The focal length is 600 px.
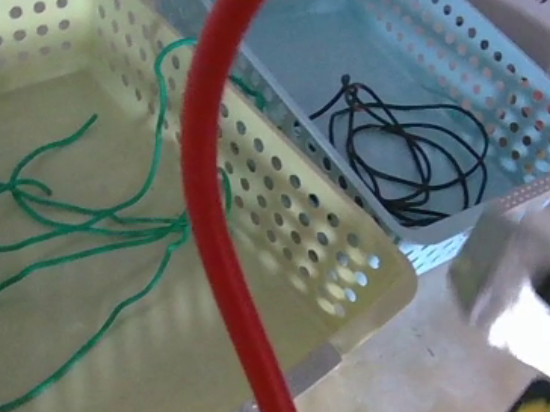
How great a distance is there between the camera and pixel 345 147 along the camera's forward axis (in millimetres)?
440

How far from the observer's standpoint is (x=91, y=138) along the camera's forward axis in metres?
0.39

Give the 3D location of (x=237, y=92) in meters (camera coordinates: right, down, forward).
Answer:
(-0.019, -0.061, 0.328)

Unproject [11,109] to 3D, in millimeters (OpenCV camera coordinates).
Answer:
(-165, -60, 390)

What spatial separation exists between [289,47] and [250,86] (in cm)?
15.7

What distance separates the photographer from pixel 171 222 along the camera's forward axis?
35.7cm

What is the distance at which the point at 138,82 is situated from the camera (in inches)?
15.33

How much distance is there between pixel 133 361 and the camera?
0.988 feet

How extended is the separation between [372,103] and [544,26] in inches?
10.52

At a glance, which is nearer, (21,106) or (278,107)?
(278,107)

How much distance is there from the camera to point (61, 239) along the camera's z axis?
13.27 inches

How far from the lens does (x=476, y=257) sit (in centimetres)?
14.3

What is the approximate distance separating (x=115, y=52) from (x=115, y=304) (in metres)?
0.17

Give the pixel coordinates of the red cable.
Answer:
(245, 334)

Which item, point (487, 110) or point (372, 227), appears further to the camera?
point (487, 110)

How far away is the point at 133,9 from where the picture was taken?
36.3 cm

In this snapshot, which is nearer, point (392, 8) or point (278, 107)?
point (278, 107)

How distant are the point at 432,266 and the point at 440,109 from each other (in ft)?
0.55
